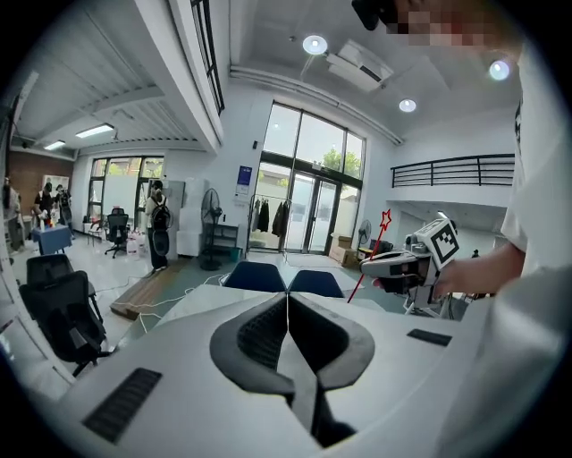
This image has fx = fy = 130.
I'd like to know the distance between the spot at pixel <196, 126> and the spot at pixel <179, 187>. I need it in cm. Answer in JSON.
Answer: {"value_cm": 152.6}
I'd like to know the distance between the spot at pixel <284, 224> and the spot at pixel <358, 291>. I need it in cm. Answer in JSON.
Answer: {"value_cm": 247.5}
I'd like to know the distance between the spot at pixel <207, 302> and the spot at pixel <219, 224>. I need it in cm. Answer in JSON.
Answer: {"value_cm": 283.3}
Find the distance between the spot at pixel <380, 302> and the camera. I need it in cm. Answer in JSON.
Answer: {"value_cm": 214.8}
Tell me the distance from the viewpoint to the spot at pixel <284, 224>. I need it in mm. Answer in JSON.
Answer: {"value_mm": 3731}
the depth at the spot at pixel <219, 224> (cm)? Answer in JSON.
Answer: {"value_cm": 312.1}
